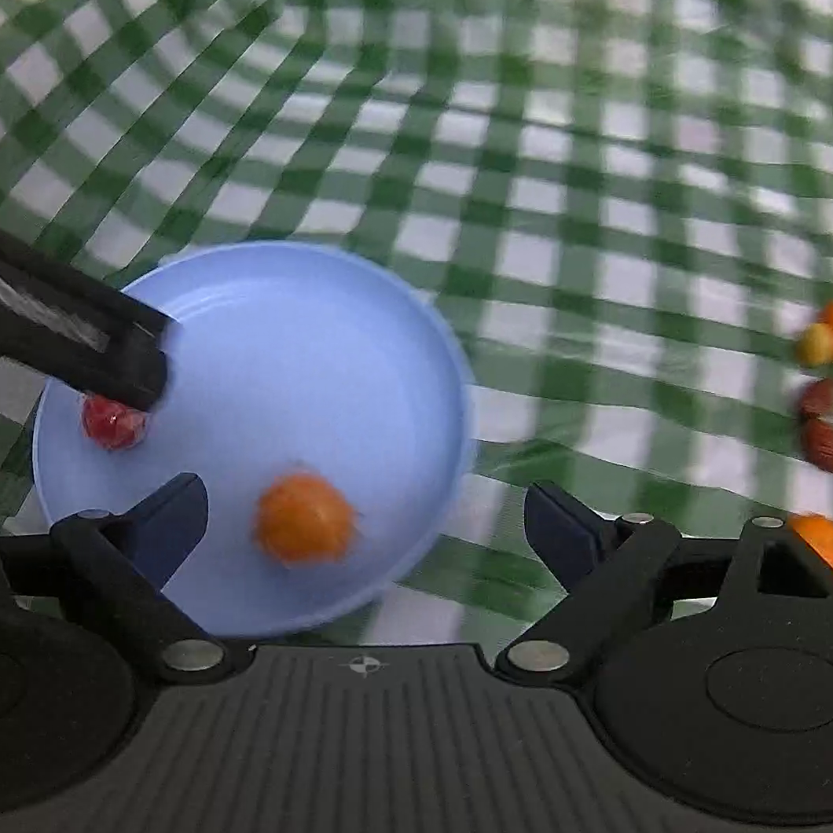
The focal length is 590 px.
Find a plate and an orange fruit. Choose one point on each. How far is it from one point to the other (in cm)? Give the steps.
Plate: pixel (310, 332), depth ≈ 29.4 cm
Orange fruit: pixel (306, 517), depth ≈ 21.5 cm
Offset in the image plane ≈ 7.2 cm
Depth offset = 29.4 − 21.5 = 7.9 cm
Straight-line distance = √(offset in the image plane² + depth offset²) = √(7.2² + 7.9²) = 10.7 cm
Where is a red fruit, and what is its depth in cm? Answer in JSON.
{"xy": [113, 423], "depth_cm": 24.5}
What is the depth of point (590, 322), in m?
0.300
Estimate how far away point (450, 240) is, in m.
0.341
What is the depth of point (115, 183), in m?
0.342
